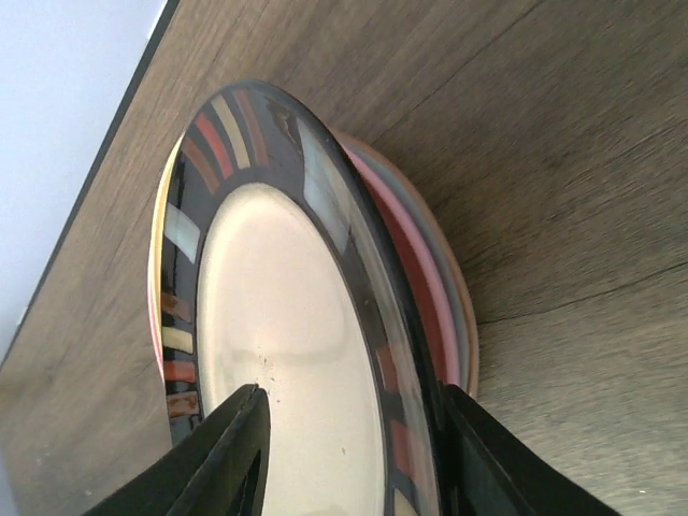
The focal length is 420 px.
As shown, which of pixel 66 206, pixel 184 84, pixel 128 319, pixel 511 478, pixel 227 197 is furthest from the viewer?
pixel 66 206

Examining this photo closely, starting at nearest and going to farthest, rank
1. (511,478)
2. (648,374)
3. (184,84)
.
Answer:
(511,478)
(648,374)
(184,84)

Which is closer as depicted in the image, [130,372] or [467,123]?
[467,123]

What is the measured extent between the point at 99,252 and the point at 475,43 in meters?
0.36

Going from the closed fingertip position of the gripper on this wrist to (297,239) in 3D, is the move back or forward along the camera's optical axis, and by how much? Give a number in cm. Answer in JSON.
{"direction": "forward", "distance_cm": 6.3}

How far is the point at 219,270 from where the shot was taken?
0.20m

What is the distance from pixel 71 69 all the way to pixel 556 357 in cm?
37.2

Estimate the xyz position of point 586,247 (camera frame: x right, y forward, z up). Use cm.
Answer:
(8.2, 14.0, 0.3)

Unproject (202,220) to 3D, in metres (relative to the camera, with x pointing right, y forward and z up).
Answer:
(-0.068, 0.205, 0.018)

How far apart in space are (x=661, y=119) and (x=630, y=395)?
88mm

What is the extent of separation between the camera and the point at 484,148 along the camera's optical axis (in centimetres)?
15.7

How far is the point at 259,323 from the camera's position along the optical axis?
18.9cm

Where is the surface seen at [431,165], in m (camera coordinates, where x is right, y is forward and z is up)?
(0.037, 0.171, 0.038)

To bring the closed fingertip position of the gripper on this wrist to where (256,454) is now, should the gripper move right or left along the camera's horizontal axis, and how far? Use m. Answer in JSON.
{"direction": "left", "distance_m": 0.020}

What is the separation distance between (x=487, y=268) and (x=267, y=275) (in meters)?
0.09

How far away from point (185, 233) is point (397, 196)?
12.3cm

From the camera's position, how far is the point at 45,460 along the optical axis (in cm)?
57.5

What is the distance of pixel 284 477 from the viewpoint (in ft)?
0.60

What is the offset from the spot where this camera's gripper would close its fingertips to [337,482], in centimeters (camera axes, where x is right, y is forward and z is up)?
(-0.3, 6.3, -5.1)

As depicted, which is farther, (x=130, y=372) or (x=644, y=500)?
(x=130, y=372)

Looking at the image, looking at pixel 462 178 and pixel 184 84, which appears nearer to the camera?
pixel 462 178

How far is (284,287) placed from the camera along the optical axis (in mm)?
172

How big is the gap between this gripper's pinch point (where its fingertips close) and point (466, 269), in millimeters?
92

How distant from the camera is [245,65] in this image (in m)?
0.23

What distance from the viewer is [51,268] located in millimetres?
516

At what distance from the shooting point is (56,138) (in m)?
0.36
